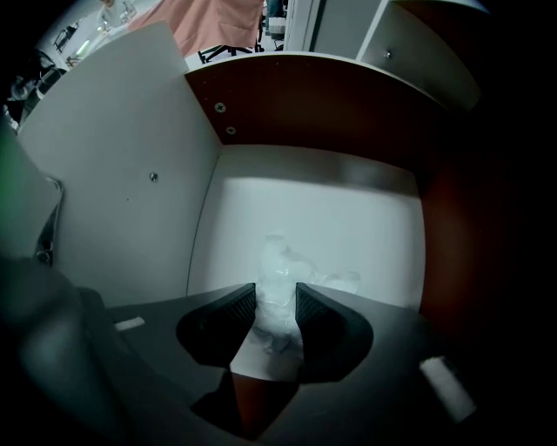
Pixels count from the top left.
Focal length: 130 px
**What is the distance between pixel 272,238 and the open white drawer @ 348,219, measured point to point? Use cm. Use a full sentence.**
The distance separating pixel 272,238 and the open white drawer @ 348,219 is roughly 7.8 centimetres.

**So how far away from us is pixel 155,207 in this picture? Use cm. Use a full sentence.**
In this image, the depth of pixel 155,207 is roughly 8.0 centimetres.

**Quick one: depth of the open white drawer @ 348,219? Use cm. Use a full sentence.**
The distance from the camera to the open white drawer @ 348,219 is 12.2 centimetres.

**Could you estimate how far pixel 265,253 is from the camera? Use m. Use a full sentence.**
The distance from the camera to pixel 265,253 is 0.120 metres.

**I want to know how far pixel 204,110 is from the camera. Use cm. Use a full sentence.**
The range from the camera to pixel 204,110 is 10.3 centimetres.

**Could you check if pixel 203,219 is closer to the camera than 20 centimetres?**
Yes.

